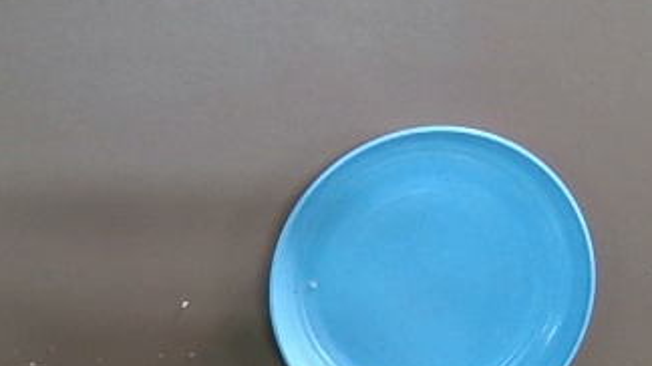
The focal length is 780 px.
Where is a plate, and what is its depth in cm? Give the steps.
Location: (431, 278)
Edges: (270, 285), (594, 285)
Apparent size = 594 - 270 = 324 px
Physical size ≈ 19.7 cm
Depth = focal length * physical size / apparent size = 780 * 19.7 / 324 = 47.4 cm
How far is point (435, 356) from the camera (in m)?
0.497
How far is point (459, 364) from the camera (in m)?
0.498
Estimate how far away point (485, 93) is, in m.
0.472
